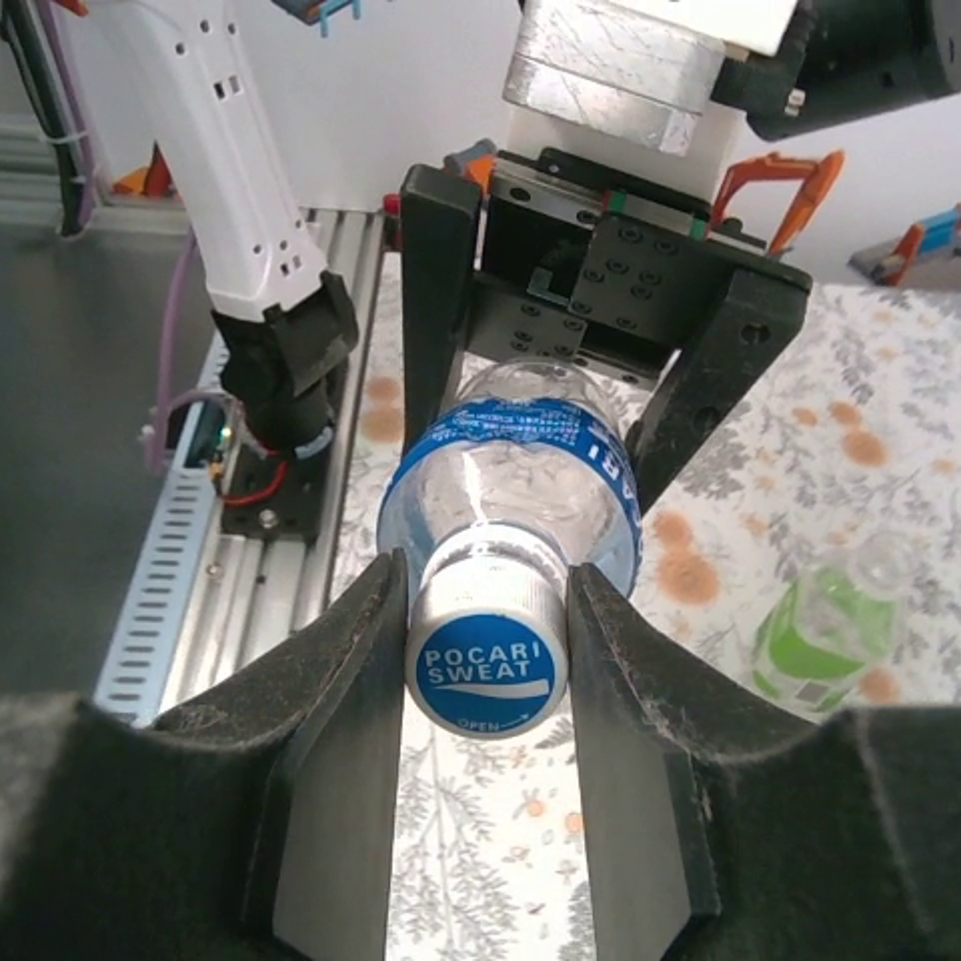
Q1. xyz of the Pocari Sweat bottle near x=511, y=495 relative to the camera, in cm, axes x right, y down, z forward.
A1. (0.2, 0.4, 16.6)

